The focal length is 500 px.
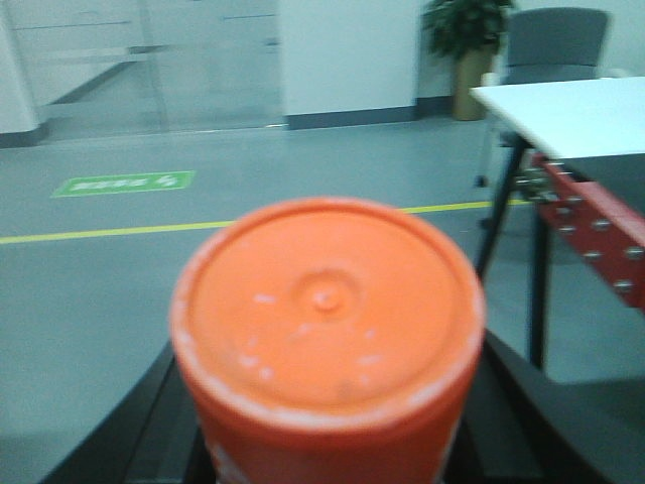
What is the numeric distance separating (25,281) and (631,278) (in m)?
2.138

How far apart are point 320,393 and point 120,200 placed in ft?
9.574

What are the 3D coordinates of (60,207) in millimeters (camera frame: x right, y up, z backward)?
(-1424, 94, -2737)

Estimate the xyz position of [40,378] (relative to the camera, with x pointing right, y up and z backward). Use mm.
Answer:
(-868, -477, -1548)

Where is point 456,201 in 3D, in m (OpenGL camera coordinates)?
(0.672, 0.117, -2.499)

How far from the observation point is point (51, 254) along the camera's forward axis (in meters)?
2.264

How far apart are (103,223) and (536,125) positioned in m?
2.131

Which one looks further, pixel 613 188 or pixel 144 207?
pixel 144 207

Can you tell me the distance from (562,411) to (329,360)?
36 mm

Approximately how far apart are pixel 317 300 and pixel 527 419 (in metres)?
0.038

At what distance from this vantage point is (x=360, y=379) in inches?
2.71

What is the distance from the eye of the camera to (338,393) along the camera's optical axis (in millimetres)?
67

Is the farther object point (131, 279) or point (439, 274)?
point (131, 279)

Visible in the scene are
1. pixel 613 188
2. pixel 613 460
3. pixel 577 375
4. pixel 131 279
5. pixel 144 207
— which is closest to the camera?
pixel 613 460

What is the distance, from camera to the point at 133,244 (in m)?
2.307

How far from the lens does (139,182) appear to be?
9.846ft

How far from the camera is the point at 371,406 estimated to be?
66 millimetres

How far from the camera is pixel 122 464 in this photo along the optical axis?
2.77 inches

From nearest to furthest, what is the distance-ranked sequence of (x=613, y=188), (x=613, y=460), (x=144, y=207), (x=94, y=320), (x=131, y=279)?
(x=613, y=460) → (x=613, y=188) → (x=94, y=320) → (x=131, y=279) → (x=144, y=207)

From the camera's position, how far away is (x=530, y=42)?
200.2cm

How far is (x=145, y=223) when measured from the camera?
247.9 cm

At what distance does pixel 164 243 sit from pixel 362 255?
234.5cm
